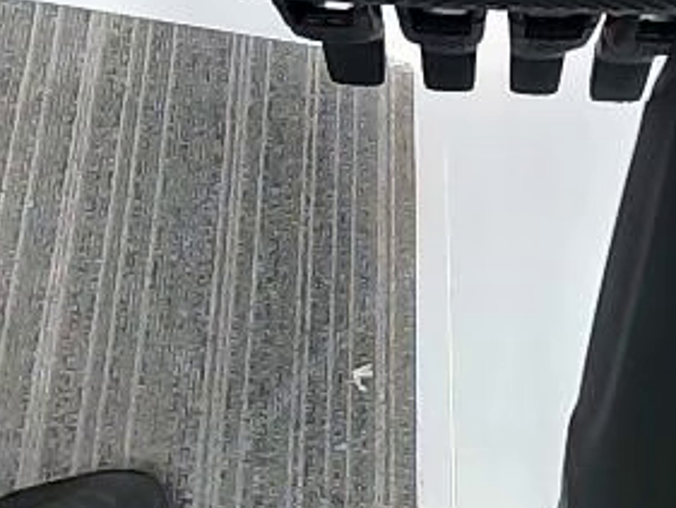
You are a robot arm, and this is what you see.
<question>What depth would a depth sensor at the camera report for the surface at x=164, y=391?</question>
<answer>59.3 cm</answer>
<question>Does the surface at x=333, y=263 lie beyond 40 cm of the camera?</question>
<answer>yes</answer>
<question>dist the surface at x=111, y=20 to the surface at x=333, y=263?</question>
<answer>28.0 cm</answer>
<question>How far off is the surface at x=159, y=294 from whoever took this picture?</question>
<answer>60.8 cm</answer>
